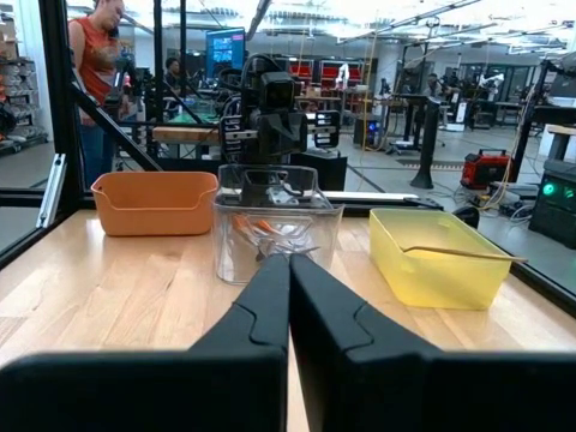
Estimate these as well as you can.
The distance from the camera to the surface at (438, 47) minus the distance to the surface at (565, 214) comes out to 1.6 meters.
